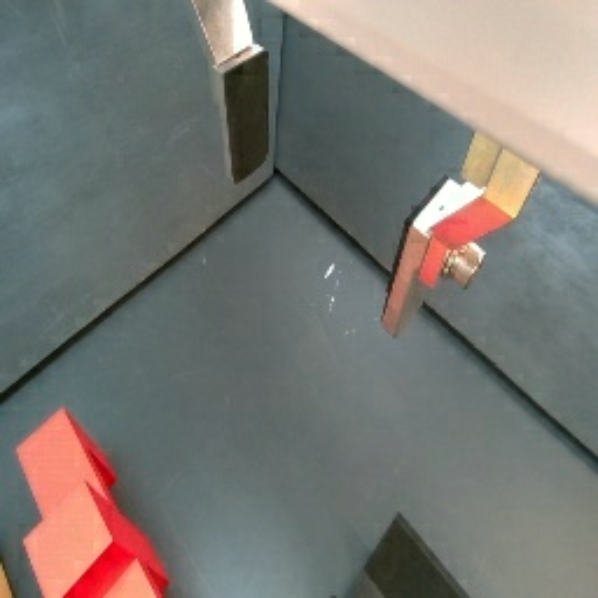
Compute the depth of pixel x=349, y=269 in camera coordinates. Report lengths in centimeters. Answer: 37.9 centimeters.
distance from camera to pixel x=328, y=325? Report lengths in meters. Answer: 0.347 meters.
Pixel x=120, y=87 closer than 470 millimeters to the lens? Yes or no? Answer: Yes.
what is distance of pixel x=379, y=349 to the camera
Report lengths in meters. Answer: 0.336 meters.
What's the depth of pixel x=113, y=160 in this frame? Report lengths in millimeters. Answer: 341 millimeters.
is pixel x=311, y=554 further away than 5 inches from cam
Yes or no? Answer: Yes.
